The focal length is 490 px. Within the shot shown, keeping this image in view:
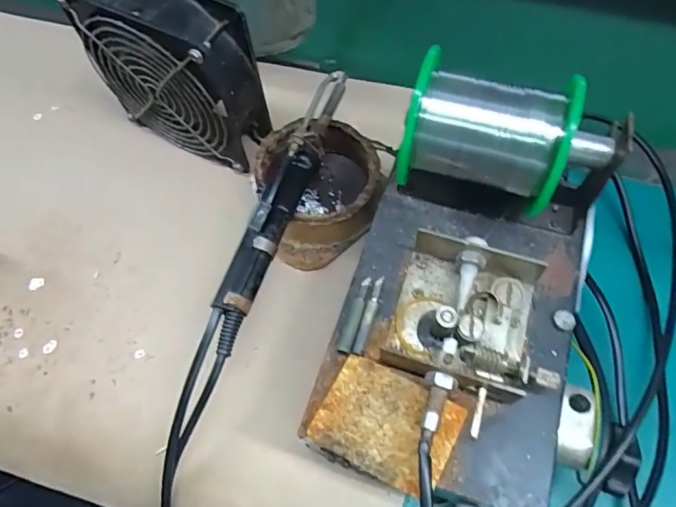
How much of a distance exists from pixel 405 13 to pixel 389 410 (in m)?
0.357

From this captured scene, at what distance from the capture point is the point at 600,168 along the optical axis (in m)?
0.233

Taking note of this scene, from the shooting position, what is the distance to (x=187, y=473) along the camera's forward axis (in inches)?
11.07

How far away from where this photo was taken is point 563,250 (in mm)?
261

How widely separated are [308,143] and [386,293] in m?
0.118

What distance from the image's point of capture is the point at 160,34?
279 millimetres

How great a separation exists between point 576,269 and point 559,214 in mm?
32

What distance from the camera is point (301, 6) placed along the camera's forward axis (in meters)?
0.343

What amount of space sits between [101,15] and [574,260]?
30.4 centimetres

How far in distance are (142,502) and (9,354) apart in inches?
5.19

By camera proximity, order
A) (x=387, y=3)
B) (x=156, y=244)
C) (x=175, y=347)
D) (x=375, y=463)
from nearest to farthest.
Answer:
(x=375, y=463), (x=175, y=347), (x=156, y=244), (x=387, y=3)

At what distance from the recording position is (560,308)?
24.4 centimetres

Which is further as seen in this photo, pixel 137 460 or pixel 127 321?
pixel 127 321

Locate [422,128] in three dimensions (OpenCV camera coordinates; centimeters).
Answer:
(4.1, -6.1, 24.0)

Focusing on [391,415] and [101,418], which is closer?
[391,415]

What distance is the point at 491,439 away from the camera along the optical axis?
22.1 centimetres

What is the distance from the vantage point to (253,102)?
0.332 m

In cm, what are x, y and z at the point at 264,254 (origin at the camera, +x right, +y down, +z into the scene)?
(-4.3, 0.1, 28.6)

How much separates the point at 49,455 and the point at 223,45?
0.904 feet

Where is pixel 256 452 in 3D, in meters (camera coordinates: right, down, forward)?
(-0.047, 0.115, 0.283)

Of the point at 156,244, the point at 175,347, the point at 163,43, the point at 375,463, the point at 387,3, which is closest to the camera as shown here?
the point at 375,463

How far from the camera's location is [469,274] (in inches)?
9.48

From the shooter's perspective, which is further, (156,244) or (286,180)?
(156,244)
